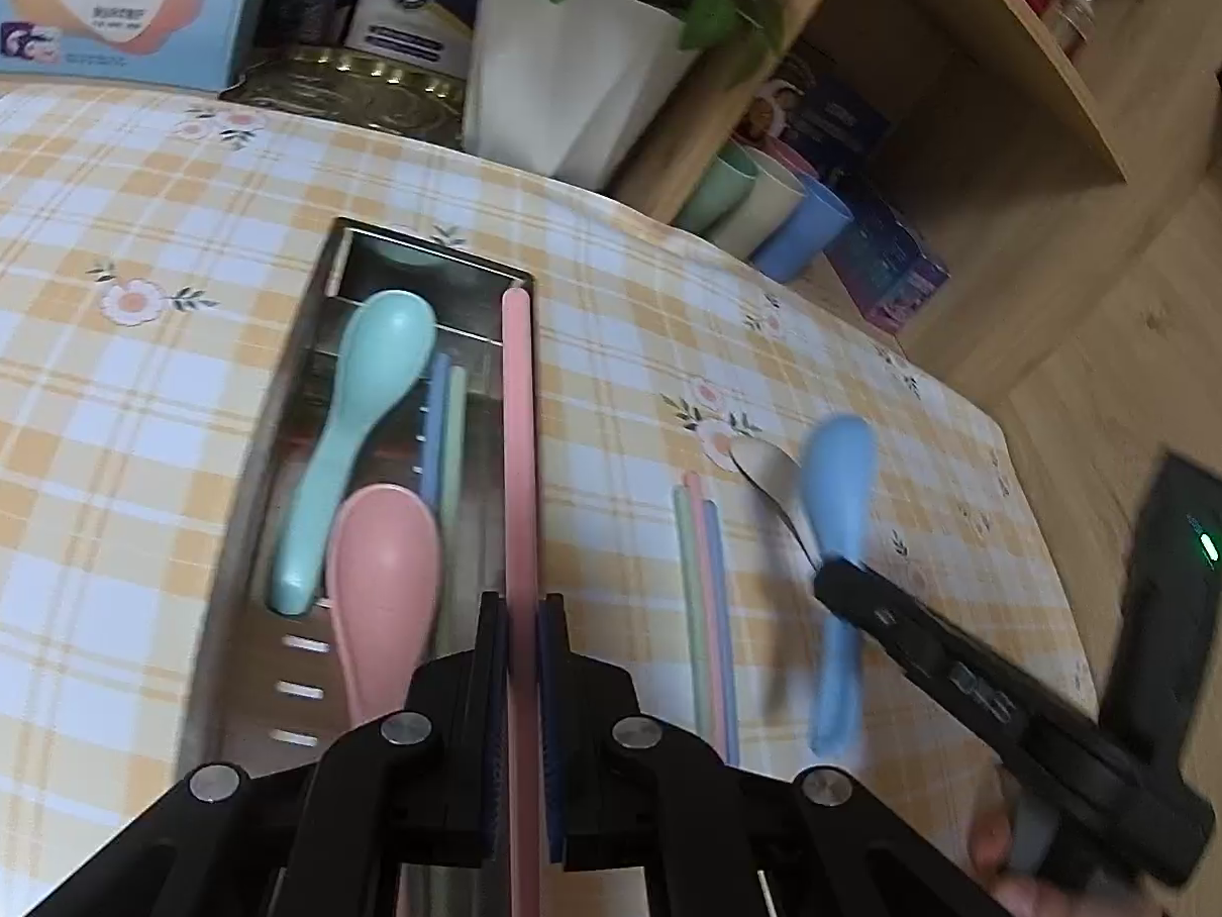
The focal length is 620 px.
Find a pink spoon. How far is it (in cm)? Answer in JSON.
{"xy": [381, 575], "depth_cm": 19.6}
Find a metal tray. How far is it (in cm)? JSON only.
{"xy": [241, 544], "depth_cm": 15.8}
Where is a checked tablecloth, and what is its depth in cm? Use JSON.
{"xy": [17, 405], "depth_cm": 18.2}
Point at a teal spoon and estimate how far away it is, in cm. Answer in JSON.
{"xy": [362, 424], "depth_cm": 22.4}
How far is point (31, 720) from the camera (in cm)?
13.0
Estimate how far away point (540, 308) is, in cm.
34.1
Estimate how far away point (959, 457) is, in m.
0.500
